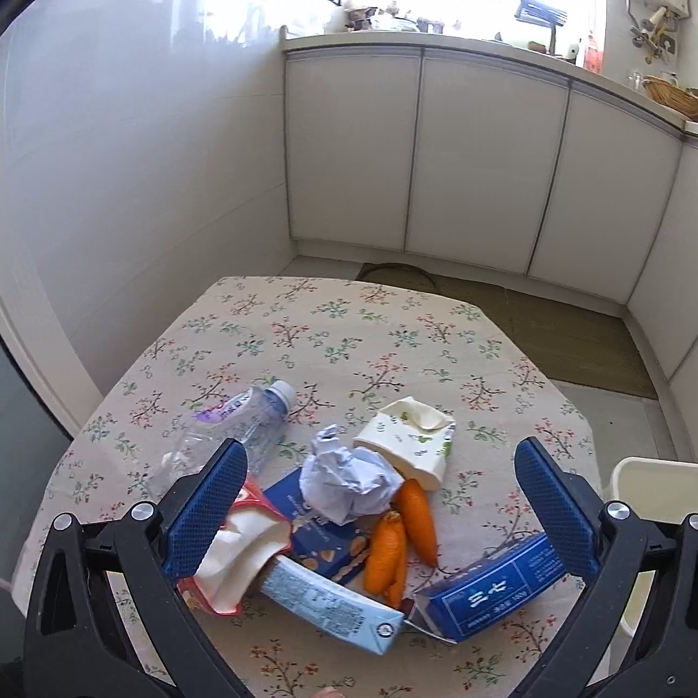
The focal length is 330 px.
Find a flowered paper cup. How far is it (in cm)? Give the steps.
Position in the image: (409, 441)
Edge pixels: (376, 414), (447, 458)
Size in the image = sqrt((447 - 376)^2 + (458 - 414)^2) = 84 px
Actual size: about 7.8 cm
Distance = focal length * actual size / size in the image = 330 * 7.8 / 84 = 30.6 cm
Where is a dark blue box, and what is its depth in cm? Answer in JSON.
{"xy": [490, 591], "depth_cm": 17.3}
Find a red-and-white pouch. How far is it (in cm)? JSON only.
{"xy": [237, 553], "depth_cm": 16.1}
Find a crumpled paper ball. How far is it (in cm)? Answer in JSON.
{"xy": [344, 478], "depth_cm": 21.1}
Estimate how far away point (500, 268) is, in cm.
99.0
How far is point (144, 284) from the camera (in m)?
0.508
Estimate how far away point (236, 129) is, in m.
0.622
